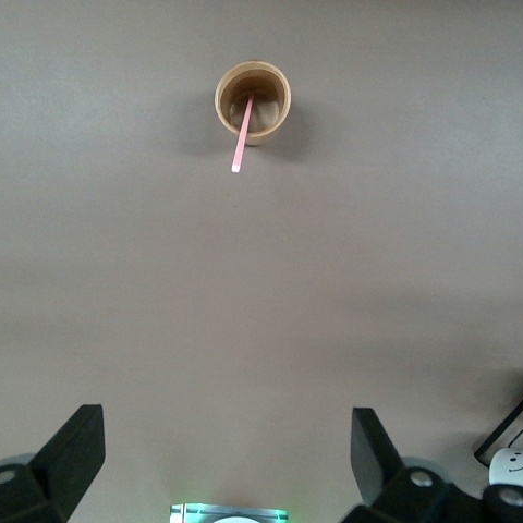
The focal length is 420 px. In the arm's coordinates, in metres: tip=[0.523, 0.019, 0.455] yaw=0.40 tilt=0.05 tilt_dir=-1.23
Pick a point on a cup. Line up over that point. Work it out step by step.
Cup: at (251, 76)
Where the gripper would land: (250, 251)
Error right in the picture ≈ 0.005 m
Error up in the picture ≈ 0.218 m
Picture right, in the arm's axes = (cos(yaw), sin(yaw)) = (cos(0.40), sin(0.40)) = (0.921, 0.389)
Picture up, in the arm's axes = (-sin(yaw), cos(yaw)) = (-0.389, 0.921)
Move = error right × picture right + error up × picture up = 0.005 × (0.921, 0.389) + 0.218 × (-0.389, 0.921) = (-0.080, 0.203) m
Goal = tip + move = (0.523, 0.019) + (-0.080, 0.203) = (0.443, 0.222) m
Length of the move = √((-0.080)² + 0.203²) = 0.218 m
Lined up already (within 0.02 m)? 0.218 ≥ 0.02, so no
